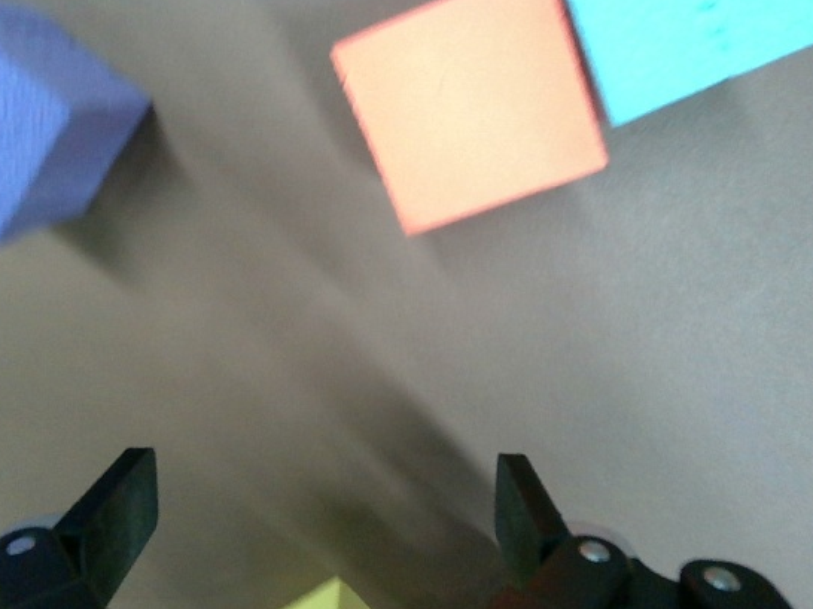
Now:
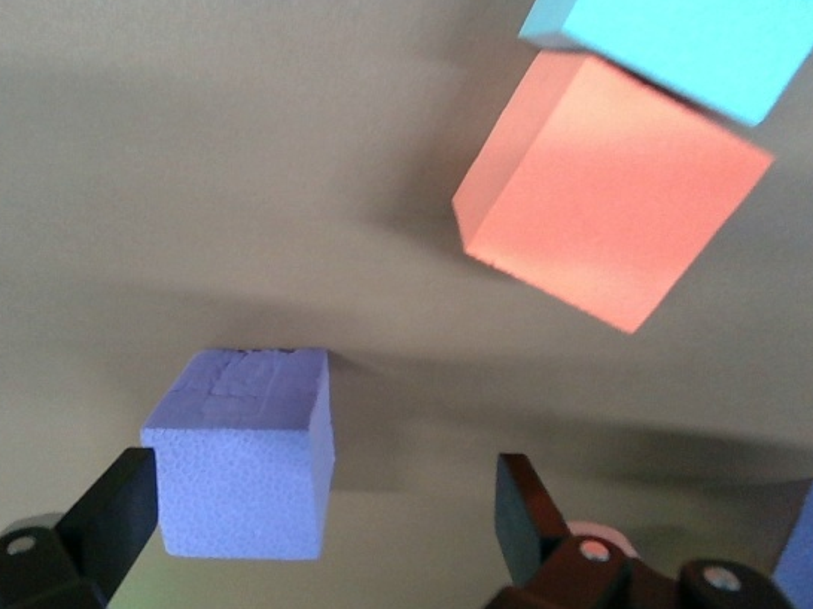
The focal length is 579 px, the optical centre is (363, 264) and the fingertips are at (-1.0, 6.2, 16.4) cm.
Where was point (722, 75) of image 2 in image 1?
[622, 61]
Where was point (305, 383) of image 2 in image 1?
[107, 101]
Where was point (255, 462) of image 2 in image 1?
out of view
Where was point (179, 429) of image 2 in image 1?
out of view
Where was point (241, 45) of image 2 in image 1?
out of view
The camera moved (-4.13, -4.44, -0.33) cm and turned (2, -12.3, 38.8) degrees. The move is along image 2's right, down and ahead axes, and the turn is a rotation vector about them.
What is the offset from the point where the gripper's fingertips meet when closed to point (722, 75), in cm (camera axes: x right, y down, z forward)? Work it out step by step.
Match in image 1: (622, 61)
Lens distortion: small
With the camera's turn undone = (622, 61) rotated by (-2, 12.3, -38.8) degrees = (569, -104)
Parallax in y = -104 - 75 = -179 px
Pixels from centre = -104 - 264 = -368 px
Depth = (focal length · move down - pixels from centre · move ahead) / parallax = (579 · (-4.44) - (-368) · (-0.33)) / (-179) = (-2570.76 - 121.44) / (-179) = -2692.2 / (-179) = 15.0 cm
Right of the camera = (x - centre x) · depth / focal length = (722 - 363) · 15.0 / 579 = 9.3 cm
Down from the camera = (y - centre y) · depth / focal length = (75 - 264) · 15.0 / 579 = -4.9 cm
Offset = (right, down, depth) - fingertips = (9.3, -4.9, 15.0) - (-1.0, 6.2, 16.4) = (10.3, -11.1, -1.4) cm
Between the fingers? no
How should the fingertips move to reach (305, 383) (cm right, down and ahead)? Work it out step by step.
Match in image 1: (107, 101)
Lens distortion: small
With the camera's turn undone = (107, 101) rotated by (-2, 12.3, -38.8) degrees = (203, 274)
Parallax in y = 274 - 383 = -109 px
Pixels from centre = 274 - 264 = 10 px
Depth = (focal length · move down - pixels from centre · move ahead) / parallax = (579 · (-4.44) - 10 · (-0.33)) / (-109) = (-2570.76 - (-3.3)) / (-109) = -2567.46 / (-109) = 23.6 cm
Right of the camera = (x - centre x) · depth / focal length = (305 - 363) · 23.6 / 579 = -2.4 cm
Down from the camera = (y - centre y) · depth / focal length = (383 - 264) · 23.6 / 579 = 4.9 cm
Offset = (right, down, depth) - fingertips = (-2.4, 4.9, 23.6) - (-1.0, 6.2, 16.4) = (-1.4, -1.3, 7.2) cm
Between the fingers? no
